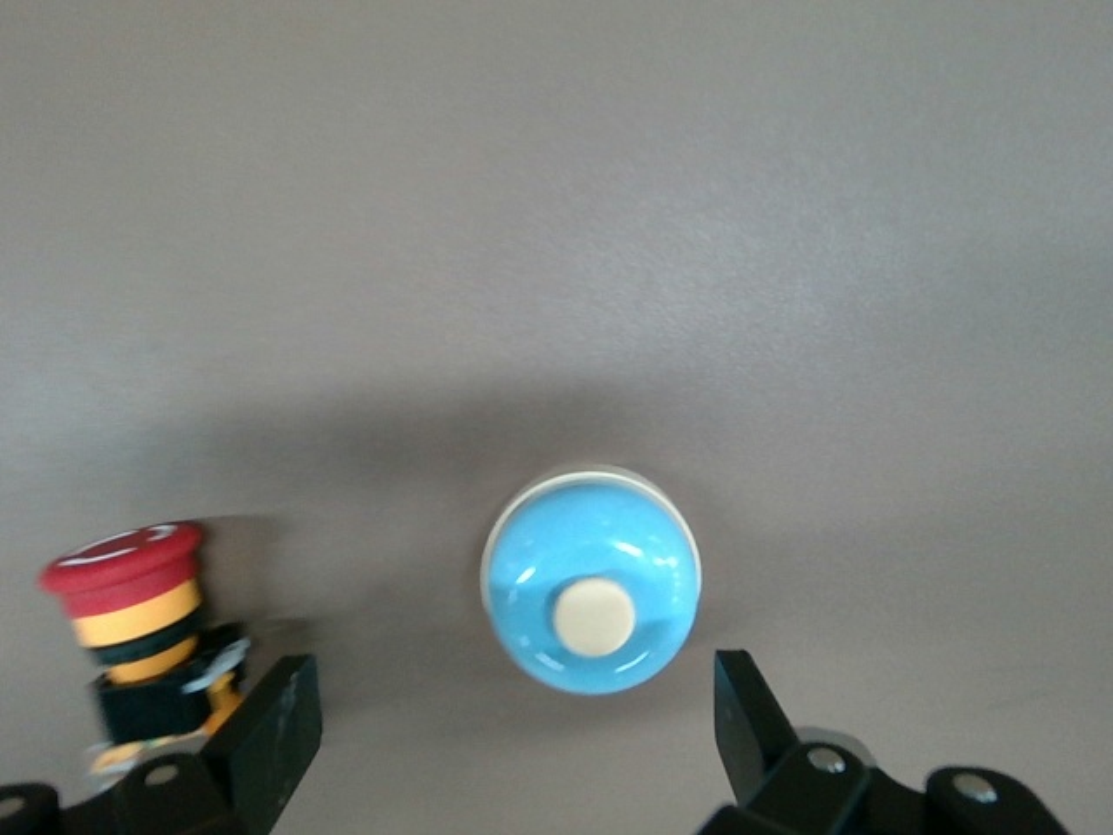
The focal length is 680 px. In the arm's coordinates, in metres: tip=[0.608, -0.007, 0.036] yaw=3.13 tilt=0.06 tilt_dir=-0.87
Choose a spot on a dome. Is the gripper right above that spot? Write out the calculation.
Dome: pixel (592, 592)
Spot straight below the gripper: (520, 643)
Offset right in the image ≈ 0.018 m
Offset up in the image ≈ 0.017 m
Image right, in the arm's axes = (cos(yaw), sin(yaw)) = (cos(3.13), sin(3.13)) = (-1.000, 0.012)
Image up, in the arm's axes = (-sin(yaw), cos(yaw)) = (-0.012, -1.000)
Move = offset right × image right + offset up × image up = 0.018 × (-1.000, 0.012) + 0.017 × (-0.012, -1.000) = (-0.018, -0.017) m
New position = tip + move = (0.608, -0.007) + (-0.018, -0.017) = (0.590, -0.024) m
Distance to move = √((-0.018)² + (-0.017)²) = 0.025 m
Lined up (within 0.02 m)? 0.025 ≥ 0.02, so no
